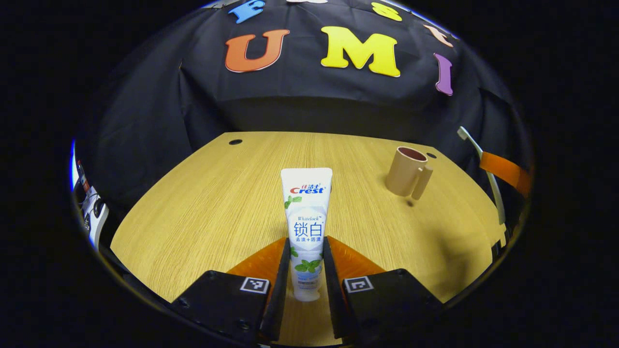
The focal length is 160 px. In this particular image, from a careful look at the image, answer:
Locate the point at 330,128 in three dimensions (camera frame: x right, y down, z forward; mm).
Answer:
(97, -236, 621)

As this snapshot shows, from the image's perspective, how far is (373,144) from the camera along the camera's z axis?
54.0 cm

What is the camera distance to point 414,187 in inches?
10.70

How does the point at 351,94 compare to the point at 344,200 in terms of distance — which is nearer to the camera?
the point at 344,200

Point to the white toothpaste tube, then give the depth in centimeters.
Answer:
(306, 212), 11.4 centimeters

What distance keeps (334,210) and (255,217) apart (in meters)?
0.136

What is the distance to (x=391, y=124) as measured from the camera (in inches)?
23.13

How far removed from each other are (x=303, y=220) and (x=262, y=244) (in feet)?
0.408

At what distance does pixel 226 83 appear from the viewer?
1.536ft

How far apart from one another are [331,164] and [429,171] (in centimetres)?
24.5

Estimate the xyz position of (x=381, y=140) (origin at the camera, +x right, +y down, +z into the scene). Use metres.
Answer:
(0.314, -0.179, 0.589)

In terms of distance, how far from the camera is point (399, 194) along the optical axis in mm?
292

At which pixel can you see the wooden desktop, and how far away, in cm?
(213, 203), 25.5 cm

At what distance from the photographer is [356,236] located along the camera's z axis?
213 millimetres

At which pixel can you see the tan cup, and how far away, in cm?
[406, 171], 25.8 cm

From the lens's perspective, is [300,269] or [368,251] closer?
[300,269]

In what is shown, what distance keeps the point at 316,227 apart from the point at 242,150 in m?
0.436

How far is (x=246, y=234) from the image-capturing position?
0.208 m

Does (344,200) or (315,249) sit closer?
(315,249)

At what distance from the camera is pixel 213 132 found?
603 millimetres
